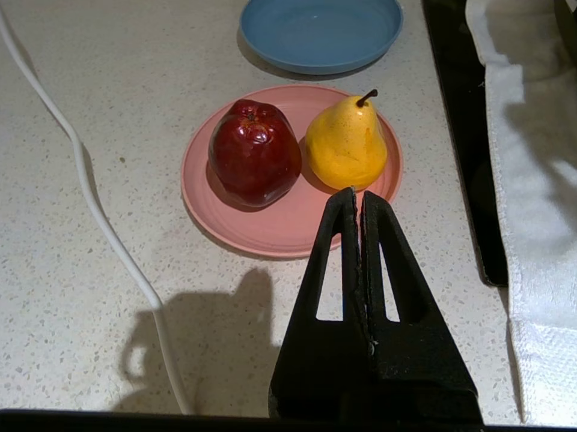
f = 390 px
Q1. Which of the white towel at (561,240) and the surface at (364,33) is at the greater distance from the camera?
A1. The surface at (364,33)

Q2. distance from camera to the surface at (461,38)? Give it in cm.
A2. About 47.6 cm

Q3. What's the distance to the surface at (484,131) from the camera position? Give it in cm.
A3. About 39.0 cm

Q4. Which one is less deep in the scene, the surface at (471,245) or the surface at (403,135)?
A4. The surface at (471,245)

